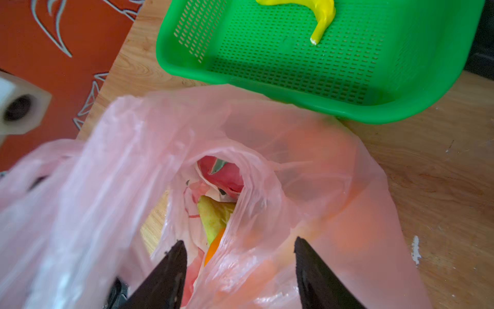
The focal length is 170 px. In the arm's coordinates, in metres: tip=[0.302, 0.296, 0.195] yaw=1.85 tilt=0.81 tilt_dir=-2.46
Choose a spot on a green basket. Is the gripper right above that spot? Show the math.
Green basket: at (386, 60)
Going straight down, the gripper lands at: (285, 217)
Error right in the image ≈ 0.152 m
Error up in the image ≈ 0.198 m
Image right, in the arm's axes = (cos(yaw), sin(yaw)) = (cos(1.85), sin(1.85)) = (-0.276, 0.961)
Image up, in the arm's axes = (-sin(yaw), cos(yaw)) = (-0.961, -0.276)
Move = error right · image right + error up · image up = 0.152 · (-0.276, 0.961) + 0.198 · (-0.961, -0.276) = (-0.232, 0.091) m
New position = tip + move = (0.302, 0.296) + (-0.232, 0.091) = (0.070, 0.387) m
Length of the move = √((-0.232)² + 0.091²) = 0.249 m
Lined up (within 0.02 m)? 0.249 ≥ 0.02, so no
